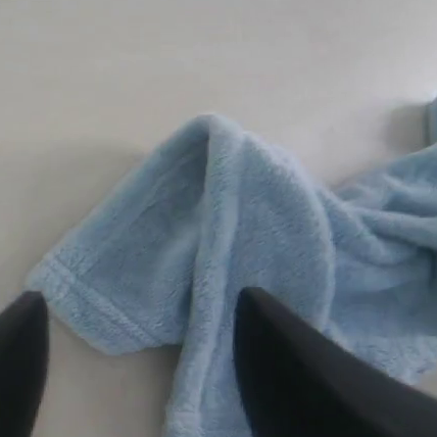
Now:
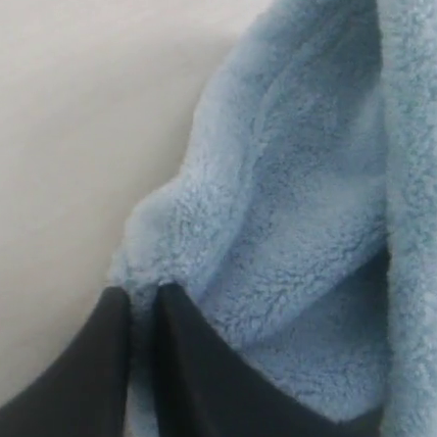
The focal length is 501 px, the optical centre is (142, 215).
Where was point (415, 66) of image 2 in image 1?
[223, 191]
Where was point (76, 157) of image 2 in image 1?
[72, 203]
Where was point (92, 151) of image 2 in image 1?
[80, 202]
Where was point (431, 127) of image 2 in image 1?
[226, 216]
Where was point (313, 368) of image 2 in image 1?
[165, 319]
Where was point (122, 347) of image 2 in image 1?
on the gripper
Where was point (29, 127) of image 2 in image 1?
[54, 185]
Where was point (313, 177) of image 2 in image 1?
[182, 235]
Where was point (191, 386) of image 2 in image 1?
on the gripper
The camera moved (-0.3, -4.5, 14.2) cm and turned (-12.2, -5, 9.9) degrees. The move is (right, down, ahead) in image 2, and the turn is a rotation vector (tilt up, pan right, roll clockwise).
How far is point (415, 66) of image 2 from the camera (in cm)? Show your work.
Same point in image 1: (223, 191)
Lens distortion: small
With the camera's turn undone = (223, 191) rotated by (12.2, 5, -9.9) degrees = (257, 62)
Disparity in x = 257 - 415 = -158 px
Pixels from centre = 257 - 142 = 115 px
Depth = (focal length * move right - pixels from centre * move ahead) / disparity = (501 * (-0.3) - 115 * 14.2) / (-158) = (-150.3 - 1633) / (-158) = -1783.3 / (-158) = 11.3 cm
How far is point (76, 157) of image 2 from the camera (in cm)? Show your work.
Same point in image 1: (72, 203)
Lens distortion: small
With the camera's turn undone = (72, 203) rotated by (12.2, 5, -9.9) degrees = (104, 104)
Disparity in y = 104 - 157 = -53 px
Pixels from centre = 104 - 215 = -111 px
Depth = (focal length * move down - pixels from centre * move ahead) / disparity = (501 * (-4.5) - (-111) * 14.2) / (-53) = (-2254.5 - (-1576.2)) / (-53) = -678.3 / (-53) = 12.8 cm
